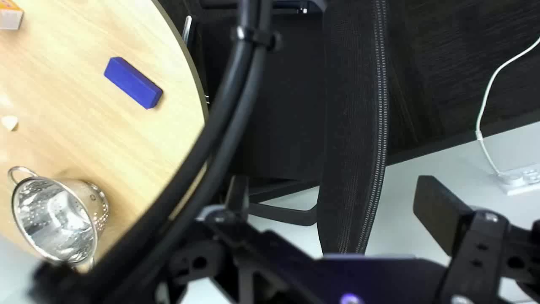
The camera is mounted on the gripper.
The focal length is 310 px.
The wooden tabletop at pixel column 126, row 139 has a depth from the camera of 753 millimeters.
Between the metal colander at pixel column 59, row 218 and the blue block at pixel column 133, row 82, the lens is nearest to the blue block.
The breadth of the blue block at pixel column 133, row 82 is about 56 millimeters.
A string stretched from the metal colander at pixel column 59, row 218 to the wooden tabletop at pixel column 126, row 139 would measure 300 millimeters.
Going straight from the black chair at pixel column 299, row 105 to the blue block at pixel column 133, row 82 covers 436 millimeters.
